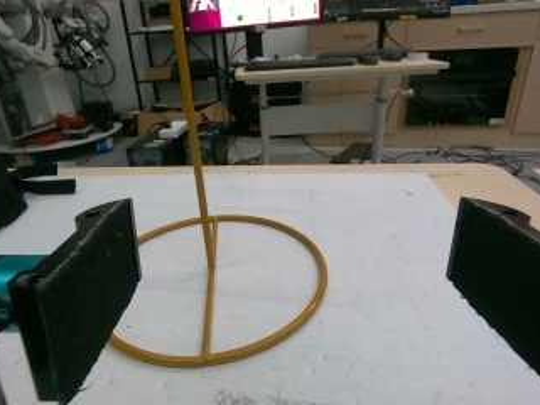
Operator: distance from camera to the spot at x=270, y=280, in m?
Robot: 0.251 metres.
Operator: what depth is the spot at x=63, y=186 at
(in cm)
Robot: 39.3 centimetres.
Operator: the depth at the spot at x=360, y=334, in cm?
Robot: 20.5 centimetres.
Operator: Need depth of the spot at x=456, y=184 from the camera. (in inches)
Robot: 16.7 inches.
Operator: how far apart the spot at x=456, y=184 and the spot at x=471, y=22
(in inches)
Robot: 88.8 inches.
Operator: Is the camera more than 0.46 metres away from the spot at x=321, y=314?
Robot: Nope.
